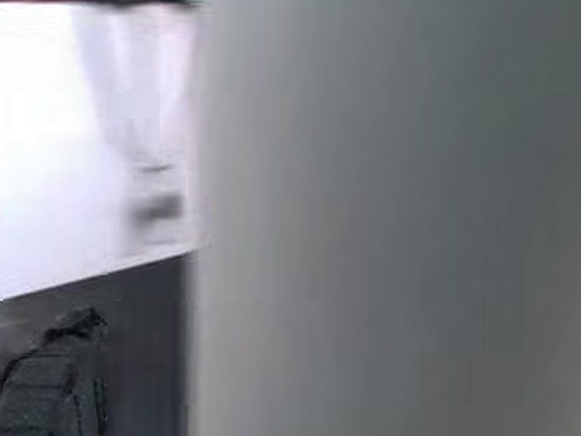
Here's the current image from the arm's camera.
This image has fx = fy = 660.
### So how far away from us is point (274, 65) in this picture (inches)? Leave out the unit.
1.9

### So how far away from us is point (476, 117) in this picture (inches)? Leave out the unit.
1.8

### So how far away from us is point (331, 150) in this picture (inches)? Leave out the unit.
1.9

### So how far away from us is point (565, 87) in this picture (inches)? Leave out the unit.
1.8

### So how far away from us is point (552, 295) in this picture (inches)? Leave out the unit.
1.9

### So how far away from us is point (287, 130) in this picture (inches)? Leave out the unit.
1.9

